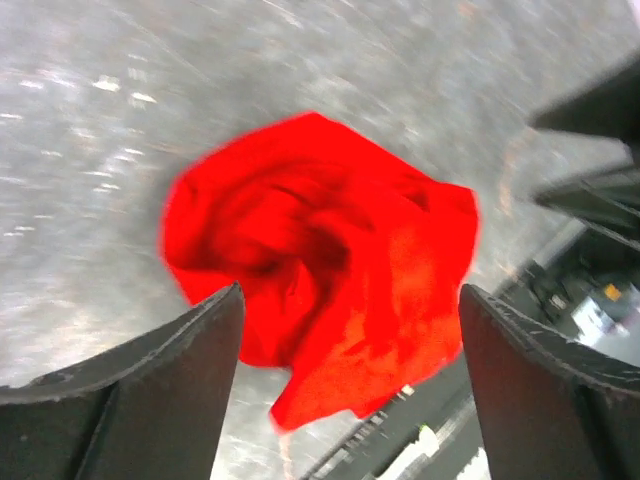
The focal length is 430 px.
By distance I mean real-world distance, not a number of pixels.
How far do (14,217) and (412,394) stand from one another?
1.163ft

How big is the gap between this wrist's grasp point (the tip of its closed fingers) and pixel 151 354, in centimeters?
7.4

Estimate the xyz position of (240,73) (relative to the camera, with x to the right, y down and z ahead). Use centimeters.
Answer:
(-6.5, -13.8, 36.5)

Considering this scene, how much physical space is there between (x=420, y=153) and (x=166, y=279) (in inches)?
10.12

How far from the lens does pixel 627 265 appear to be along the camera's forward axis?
413mm

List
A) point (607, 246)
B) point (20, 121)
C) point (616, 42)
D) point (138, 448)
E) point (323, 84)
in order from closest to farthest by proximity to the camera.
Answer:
point (138, 448) < point (20, 121) < point (323, 84) < point (607, 246) < point (616, 42)

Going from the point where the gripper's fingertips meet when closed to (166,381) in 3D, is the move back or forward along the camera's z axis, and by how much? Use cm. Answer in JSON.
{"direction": "back", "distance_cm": 5.9}

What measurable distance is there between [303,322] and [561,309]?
34.3cm

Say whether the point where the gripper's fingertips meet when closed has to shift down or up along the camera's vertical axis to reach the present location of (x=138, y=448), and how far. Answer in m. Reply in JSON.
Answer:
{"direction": "down", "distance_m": 0.018}

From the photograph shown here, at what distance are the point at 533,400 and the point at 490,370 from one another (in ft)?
0.088

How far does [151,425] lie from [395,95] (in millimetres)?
386

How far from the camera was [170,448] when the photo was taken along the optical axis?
91mm

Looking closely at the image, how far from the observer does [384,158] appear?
39.7 centimetres

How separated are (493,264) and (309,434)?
0.251 meters

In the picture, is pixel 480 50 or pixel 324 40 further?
pixel 480 50

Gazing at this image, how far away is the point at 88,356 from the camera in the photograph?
0.326 metres

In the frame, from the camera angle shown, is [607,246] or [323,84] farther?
[607,246]

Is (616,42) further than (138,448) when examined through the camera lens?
Yes

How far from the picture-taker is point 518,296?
1.484ft

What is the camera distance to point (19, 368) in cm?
31.2

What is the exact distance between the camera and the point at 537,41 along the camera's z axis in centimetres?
47.5

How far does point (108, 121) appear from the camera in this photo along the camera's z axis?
33.4 cm

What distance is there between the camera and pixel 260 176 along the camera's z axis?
356 mm

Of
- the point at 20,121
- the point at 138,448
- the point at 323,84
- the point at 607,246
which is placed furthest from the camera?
the point at 607,246

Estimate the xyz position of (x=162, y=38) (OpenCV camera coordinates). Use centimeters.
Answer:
(-12.2, -15.7, 34.7)

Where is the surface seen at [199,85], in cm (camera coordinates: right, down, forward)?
(-9.5, -12.4, 35.5)

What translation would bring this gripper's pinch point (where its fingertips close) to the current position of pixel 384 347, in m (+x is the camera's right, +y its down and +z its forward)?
(0.032, 0.051, 0.132)
